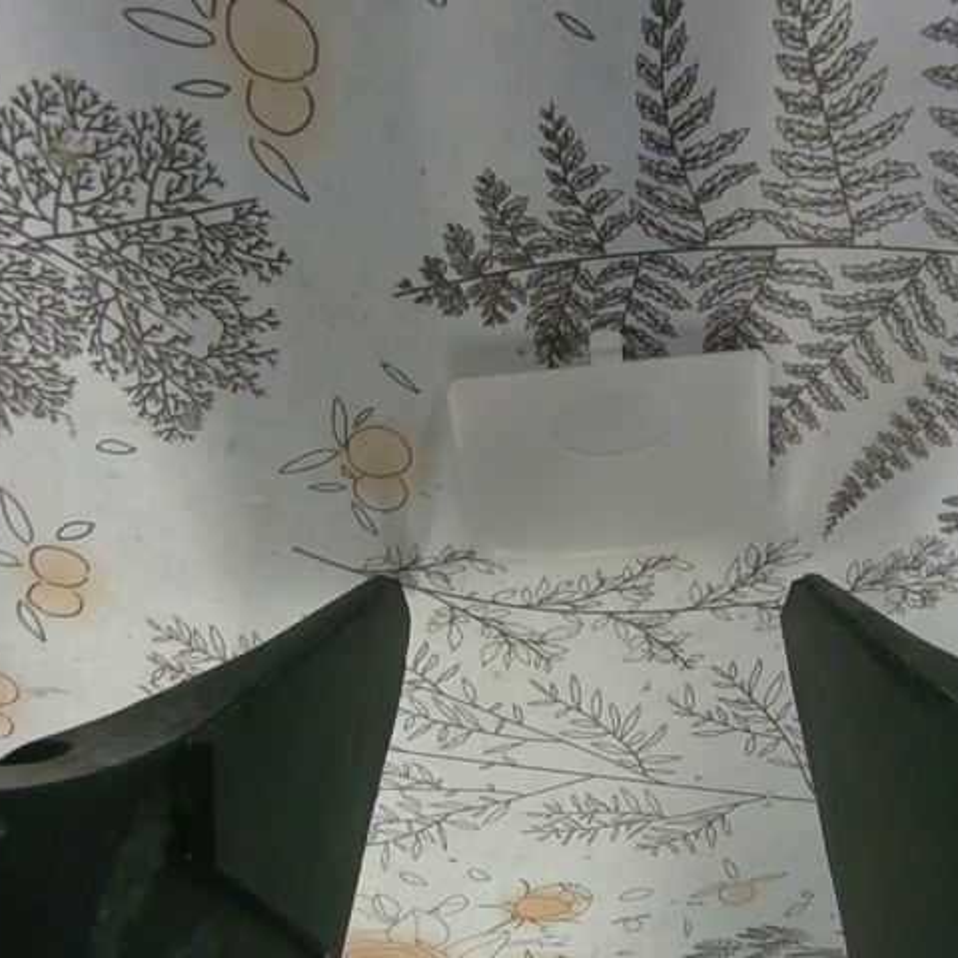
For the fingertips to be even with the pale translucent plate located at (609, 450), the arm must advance 0.4 in.
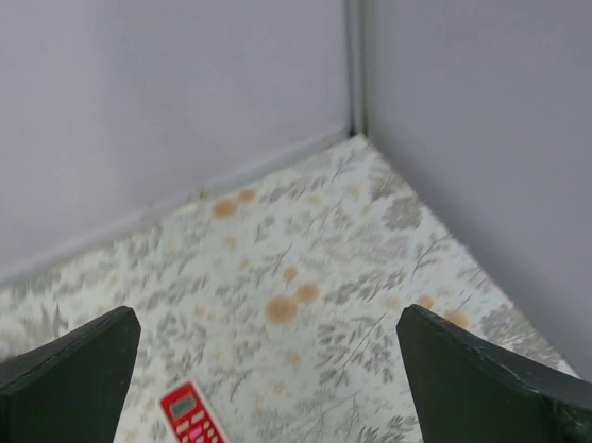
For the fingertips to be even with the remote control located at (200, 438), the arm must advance 3.4 in.
